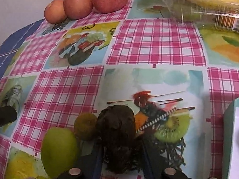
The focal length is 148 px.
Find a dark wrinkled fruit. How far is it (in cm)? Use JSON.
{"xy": [118, 132], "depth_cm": 10.3}
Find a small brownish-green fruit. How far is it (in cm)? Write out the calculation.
Position in the image: (86, 125)
Edges: (84, 140), (86, 112)
Apparent size = √((86 - 84)² + (140 - 112)²) = 28 px
Physical size ≈ 2.5 cm
Distance = focal length × physical size / apparent size = 148 × 2.5 / 28 = 13.2 cm
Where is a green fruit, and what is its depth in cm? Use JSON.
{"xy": [59, 151], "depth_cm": 10.6}
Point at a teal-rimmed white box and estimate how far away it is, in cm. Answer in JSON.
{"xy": [229, 132], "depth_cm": 8.6}
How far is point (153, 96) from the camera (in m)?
0.142
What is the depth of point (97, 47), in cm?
19.8
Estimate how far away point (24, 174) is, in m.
0.135
